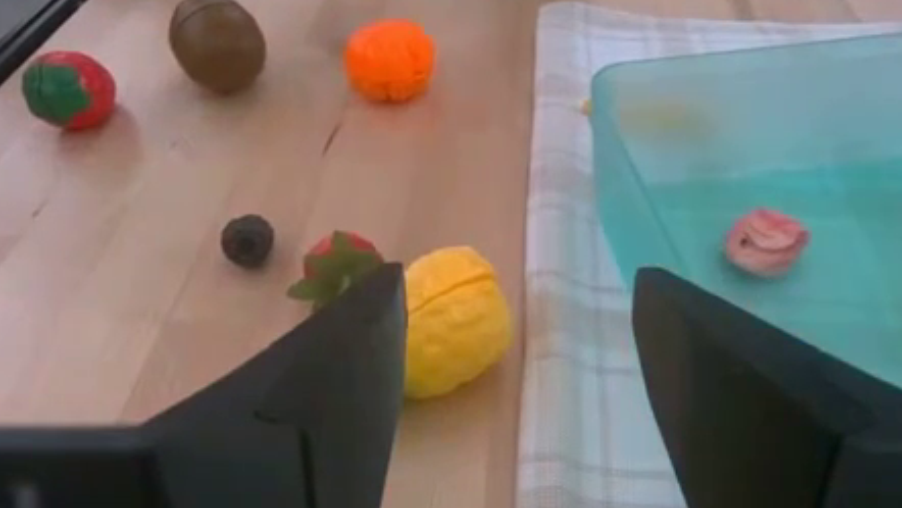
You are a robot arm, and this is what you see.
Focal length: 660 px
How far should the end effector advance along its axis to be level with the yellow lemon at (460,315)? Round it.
~11 cm

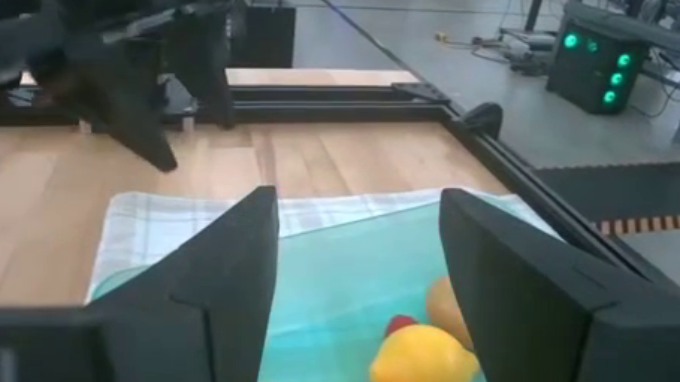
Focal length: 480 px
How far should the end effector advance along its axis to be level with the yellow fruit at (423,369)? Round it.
~9 cm

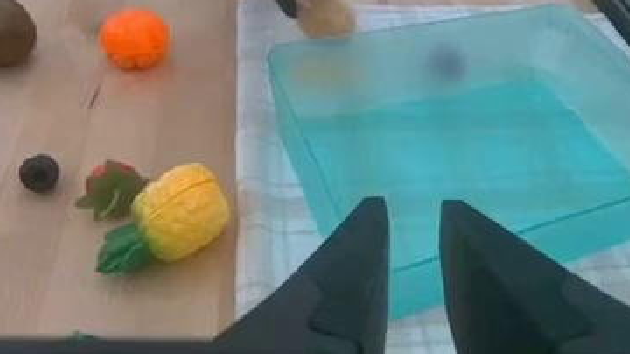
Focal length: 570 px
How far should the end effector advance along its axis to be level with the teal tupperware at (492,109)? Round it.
~35 cm

